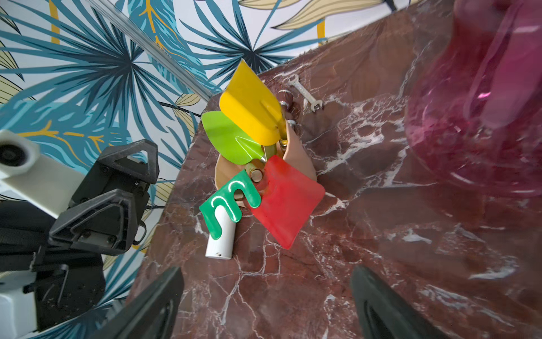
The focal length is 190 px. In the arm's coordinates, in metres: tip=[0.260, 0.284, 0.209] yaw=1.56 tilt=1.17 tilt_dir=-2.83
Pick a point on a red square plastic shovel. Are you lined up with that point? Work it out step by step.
Red square plastic shovel: pixel (292, 194)
Going straight down, the gripper lands at: (366, 294)
Gap right in the image ≈ -0.022 m
Gap up in the image ≈ 0.079 m
Image right, in the arm's axes = (cos(yaw), sin(yaw)) = (cos(1.56), sin(1.56)) = (0.011, 1.000)
Image up, in the arm's axes = (-sin(yaw), cos(yaw)) = (-1.000, 0.011)
Move = gap right × image right + gap up × image up = -0.022 × (0.011, 1.000) + 0.079 × (-1.000, 0.011) = (-0.079, -0.021) m
Goal = tip + move = (0.260, 0.284) + (-0.079, -0.021) = (0.181, 0.263) m
Length of the move = √((-0.079)² + (-0.021)²) = 0.082 m
Lined up (within 0.02 m)? 0.082 ≥ 0.02, so no
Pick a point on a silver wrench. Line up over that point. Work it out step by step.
Silver wrench: pixel (317, 104)
Going straight down, the gripper lands at: (366, 294)
Gap right in the image ≈ -0.006 m
Gap up in the image ≈ 0.310 m
Image right, in the arm's axes = (cos(yaw), sin(yaw)) = (cos(1.56), sin(1.56)) = (0.011, 1.000)
Image up, in the arm's axes = (-sin(yaw), cos(yaw)) = (-1.000, 0.011)
Move = gap right × image right + gap up × image up = -0.006 × (0.011, 1.000) + 0.310 × (-1.000, 0.011) = (-0.310, -0.003) m
Goal = tip + move = (0.260, 0.284) + (-0.310, -0.003) = (-0.050, 0.281) m
Length of the move = √((-0.310)² + (-0.003)²) = 0.310 m
Lined up already (within 0.02 m)? 0.310 ≥ 0.02, so no
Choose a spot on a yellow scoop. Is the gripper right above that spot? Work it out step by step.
Yellow scoop: pixel (249, 104)
Going straight down, the gripper lands at: (366, 294)
Gap right in the image ≈ -0.030 m
Gap up in the image ≈ 0.153 m
Image right, in the arm's axes = (cos(yaw), sin(yaw)) = (cos(1.56), sin(1.56)) = (0.011, 1.000)
Image up, in the arm's axes = (-sin(yaw), cos(yaw)) = (-1.000, 0.011)
Move = gap right × image right + gap up × image up = -0.030 × (0.011, 1.000) + 0.153 × (-1.000, 0.011) = (-0.153, -0.028) m
Goal = tip + move = (0.260, 0.284) + (-0.153, -0.028) = (0.107, 0.256) m
Length of the move = √((-0.153)² + (-0.028)²) = 0.156 m
Lined up (within 0.02 m)? 0.156 ≥ 0.02, so no
